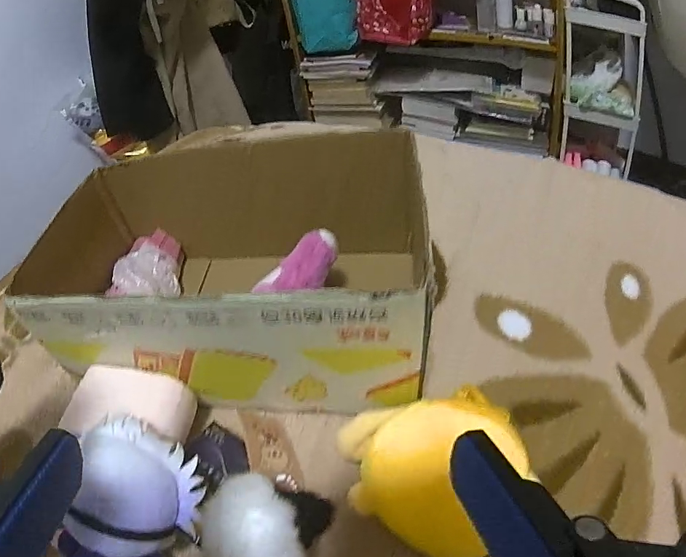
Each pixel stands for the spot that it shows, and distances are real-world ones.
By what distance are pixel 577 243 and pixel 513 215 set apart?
0.068m

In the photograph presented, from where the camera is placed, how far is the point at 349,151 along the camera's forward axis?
0.967 feet

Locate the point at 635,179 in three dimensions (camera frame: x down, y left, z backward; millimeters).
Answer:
(-302, -889, -1118)

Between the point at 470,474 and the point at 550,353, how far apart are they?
22.1 cm

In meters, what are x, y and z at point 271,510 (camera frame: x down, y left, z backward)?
(0.107, 0.030, -0.187)

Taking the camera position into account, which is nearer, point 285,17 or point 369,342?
point 369,342

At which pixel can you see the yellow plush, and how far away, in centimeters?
(428, 478), 19.4 centimeters

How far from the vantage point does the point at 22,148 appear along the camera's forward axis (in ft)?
3.237

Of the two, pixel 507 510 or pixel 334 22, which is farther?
pixel 334 22

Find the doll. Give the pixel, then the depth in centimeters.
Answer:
(122, 499), 16.9 centimeters

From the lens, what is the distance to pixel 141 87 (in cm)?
102.4

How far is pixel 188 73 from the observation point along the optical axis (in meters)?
1.082

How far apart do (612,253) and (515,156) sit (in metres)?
0.187

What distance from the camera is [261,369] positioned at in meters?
0.235

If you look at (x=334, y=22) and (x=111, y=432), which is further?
(x=334, y=22)

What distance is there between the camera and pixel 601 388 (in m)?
0.260

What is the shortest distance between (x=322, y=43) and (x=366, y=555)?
1108mm

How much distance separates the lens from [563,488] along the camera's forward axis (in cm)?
21.7

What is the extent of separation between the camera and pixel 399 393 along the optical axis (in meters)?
0.245
